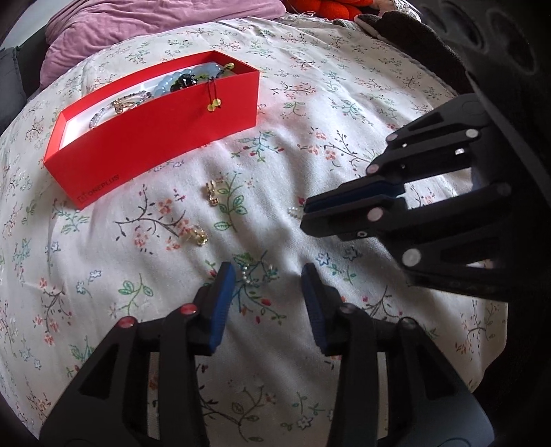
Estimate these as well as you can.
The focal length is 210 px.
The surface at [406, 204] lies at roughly 8.1 cm from the camera.
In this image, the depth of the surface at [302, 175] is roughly 15.2 cm.
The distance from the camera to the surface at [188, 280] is 11.0 cm.
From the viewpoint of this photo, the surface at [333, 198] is 11.2 cm away.
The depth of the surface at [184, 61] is 16.6 cm.
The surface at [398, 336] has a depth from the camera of 5.9 cm.
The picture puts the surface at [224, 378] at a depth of 8.3 cm.
